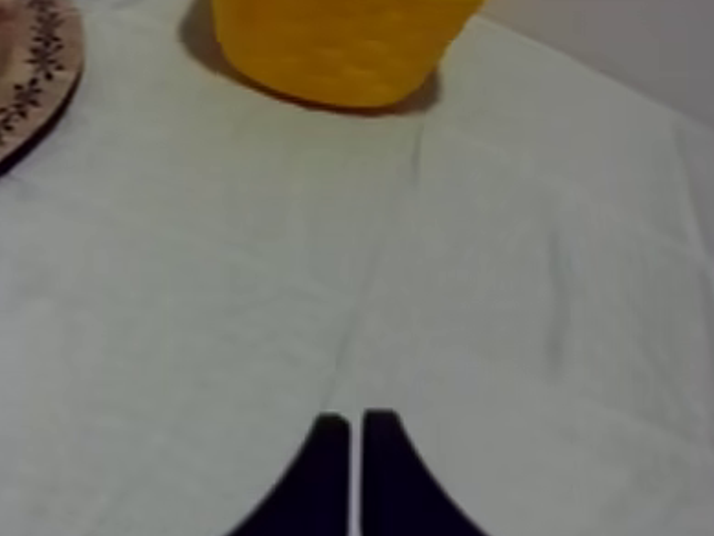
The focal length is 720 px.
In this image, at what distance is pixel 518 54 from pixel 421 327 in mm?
333

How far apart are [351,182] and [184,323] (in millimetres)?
140

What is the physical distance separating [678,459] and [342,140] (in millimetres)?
266

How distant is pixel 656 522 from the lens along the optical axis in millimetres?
305

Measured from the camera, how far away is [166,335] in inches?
11.82

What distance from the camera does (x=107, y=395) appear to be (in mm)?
273

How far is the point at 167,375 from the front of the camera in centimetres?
28.8

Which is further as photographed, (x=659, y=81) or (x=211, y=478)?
(x=659, y=81)

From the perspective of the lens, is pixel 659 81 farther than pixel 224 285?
Yes

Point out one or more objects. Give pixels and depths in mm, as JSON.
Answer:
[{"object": "basket", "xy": [342, 10], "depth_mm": 374}]

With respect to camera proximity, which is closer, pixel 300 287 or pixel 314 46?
pixel 300 287

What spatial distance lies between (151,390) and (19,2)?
1.000ft

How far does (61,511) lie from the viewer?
0.771 feet

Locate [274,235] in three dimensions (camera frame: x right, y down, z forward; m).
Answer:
(-0.042, -0.016, 0.358)

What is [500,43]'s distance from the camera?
0.584 meters

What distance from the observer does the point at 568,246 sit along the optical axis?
42.2cm

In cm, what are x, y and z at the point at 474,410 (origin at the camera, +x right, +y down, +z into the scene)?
(5.4, 6.5, 32.1)

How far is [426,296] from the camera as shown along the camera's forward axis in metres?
0.361
